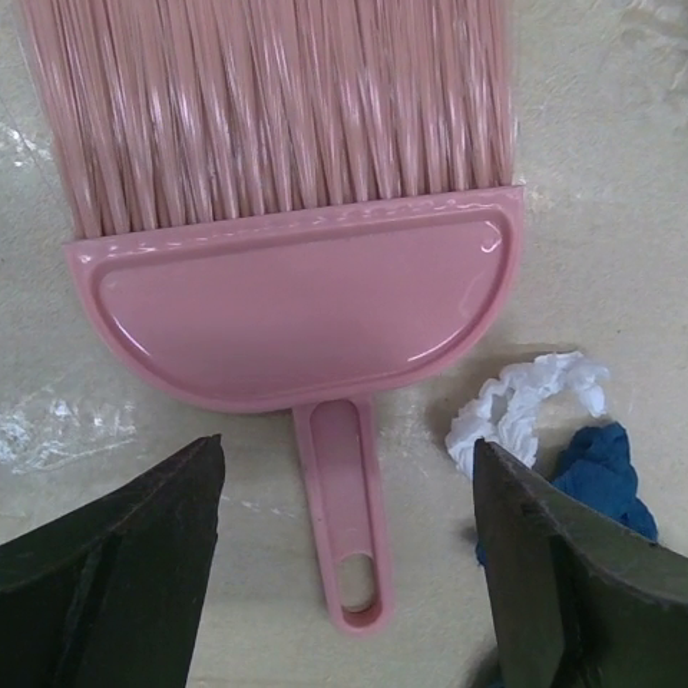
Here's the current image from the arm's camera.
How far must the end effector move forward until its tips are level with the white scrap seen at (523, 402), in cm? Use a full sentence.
For the fingertips to be even with the white scrap seen at (523, 402), the arm must advance 2.8 cm.
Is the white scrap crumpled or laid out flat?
The white scrap is crumpled.
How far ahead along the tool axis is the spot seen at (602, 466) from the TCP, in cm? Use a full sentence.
The remaining forward travel before the fingers are even with the spot seen at (602, 466) is 1.8 cm.
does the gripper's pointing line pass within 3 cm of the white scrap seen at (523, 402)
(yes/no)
No.
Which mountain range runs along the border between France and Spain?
The Pyrenees
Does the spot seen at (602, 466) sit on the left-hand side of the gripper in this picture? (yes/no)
No.
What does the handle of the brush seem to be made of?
Plastic
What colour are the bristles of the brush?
Pink
